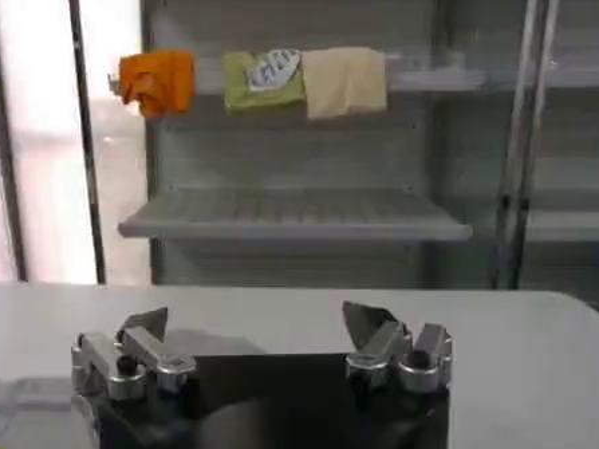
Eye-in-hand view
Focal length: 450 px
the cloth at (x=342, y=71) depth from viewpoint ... 40.7 inches
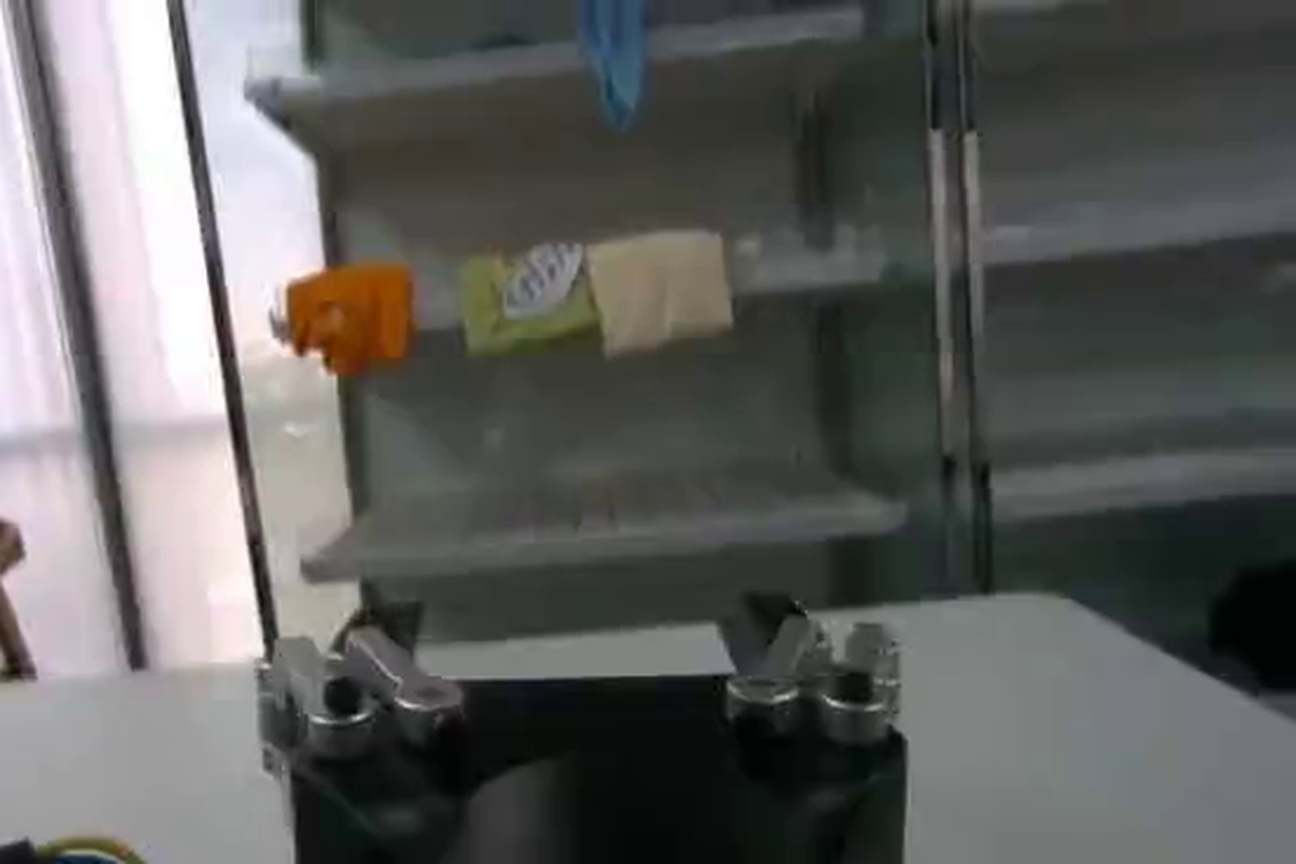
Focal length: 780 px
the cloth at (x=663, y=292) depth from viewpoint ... 43.4 inches
